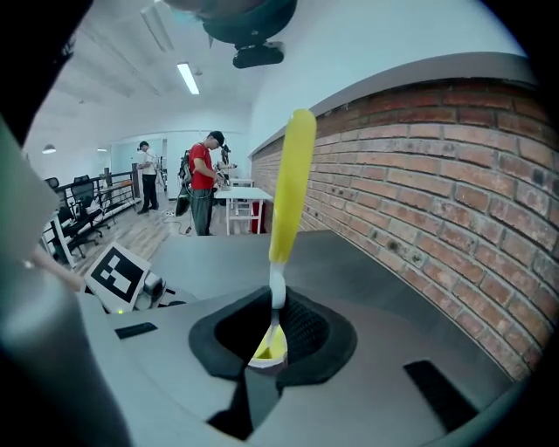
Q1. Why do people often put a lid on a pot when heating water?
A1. A lid traps heat so the water boils faster.

Q2. depth from camera for pixel (262,183)
(in centimeters)
A2. about 238 centimetres

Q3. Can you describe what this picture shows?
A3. A gripper camera looks over a grey surface at an upright yellow-handled utensil, with a wall on the right and people standing in a bright workspace behind.

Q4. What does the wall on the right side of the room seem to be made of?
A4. Reddish brick

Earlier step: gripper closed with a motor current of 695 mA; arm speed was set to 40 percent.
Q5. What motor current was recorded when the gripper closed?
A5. 695 mA

Q6. what's the real distance the yellow brush handle @ (291,182) to pixel (238,126)
(in centimeters)
A6. about 443 centimetres

Q7. Judge whether pixel (385,235) lies more than 30 centimetres away from the camera.
A7. yes

